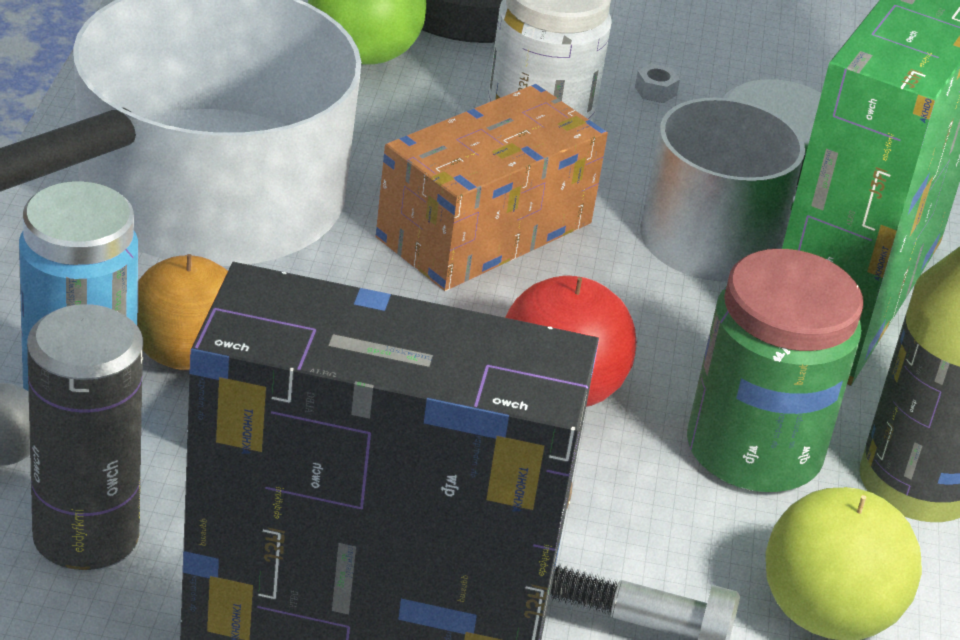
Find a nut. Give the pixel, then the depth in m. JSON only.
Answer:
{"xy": [657, 83], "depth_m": 1.443}

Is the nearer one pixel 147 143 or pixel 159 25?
pixel 147 143

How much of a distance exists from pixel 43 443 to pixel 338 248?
0.32m

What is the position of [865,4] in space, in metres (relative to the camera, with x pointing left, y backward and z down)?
(-0.290, -1.590, -0.237)

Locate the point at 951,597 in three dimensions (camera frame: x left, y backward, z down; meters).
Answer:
(-0.247, -1.106, 0.145)

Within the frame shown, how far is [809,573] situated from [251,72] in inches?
20.82

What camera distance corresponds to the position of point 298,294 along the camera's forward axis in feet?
2.91

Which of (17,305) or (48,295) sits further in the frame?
(17,305)

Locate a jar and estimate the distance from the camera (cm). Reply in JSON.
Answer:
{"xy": [775, 370], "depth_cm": 109.2}

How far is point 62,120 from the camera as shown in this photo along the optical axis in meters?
1.35

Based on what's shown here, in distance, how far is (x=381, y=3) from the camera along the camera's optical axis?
139.6 centimetres

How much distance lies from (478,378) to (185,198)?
1.352 ft

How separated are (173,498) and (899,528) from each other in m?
0.37

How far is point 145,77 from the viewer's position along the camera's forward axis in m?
1.34

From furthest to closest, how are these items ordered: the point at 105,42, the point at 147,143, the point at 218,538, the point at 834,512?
the point at 105,42 → the point at 147,143 → the point at 834,512 → the point at 218,538

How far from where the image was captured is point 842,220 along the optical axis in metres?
1.18

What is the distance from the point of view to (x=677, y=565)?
1101 mm

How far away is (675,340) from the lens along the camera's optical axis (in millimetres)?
1248

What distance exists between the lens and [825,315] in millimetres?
1090
